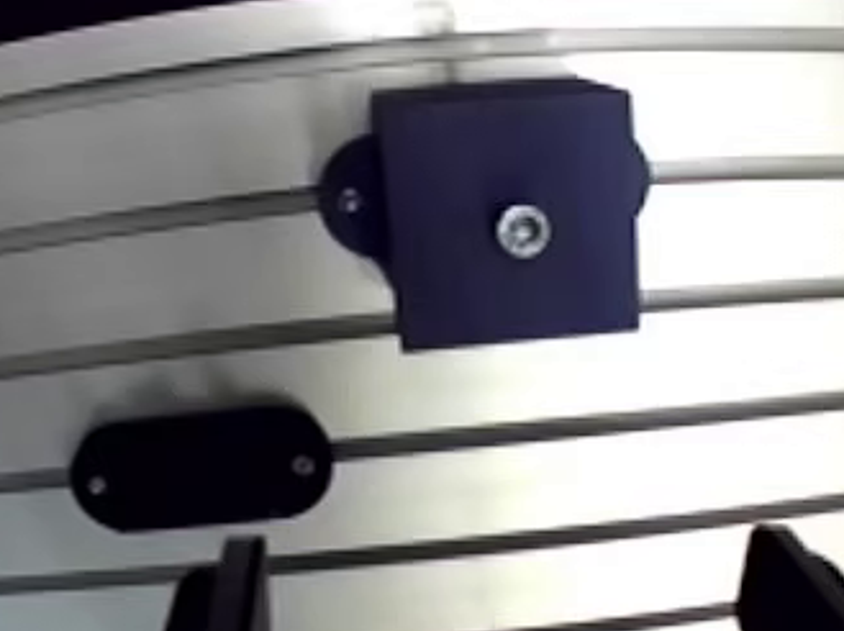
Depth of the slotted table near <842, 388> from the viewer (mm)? 374 millimetres
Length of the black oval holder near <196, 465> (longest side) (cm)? 10.5 centimetres
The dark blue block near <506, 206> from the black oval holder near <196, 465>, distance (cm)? 16.1 centimetres
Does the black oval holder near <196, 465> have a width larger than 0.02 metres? yes
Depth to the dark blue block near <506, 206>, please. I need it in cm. 27.6 centimetres
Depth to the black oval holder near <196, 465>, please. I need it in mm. 374 millimetres
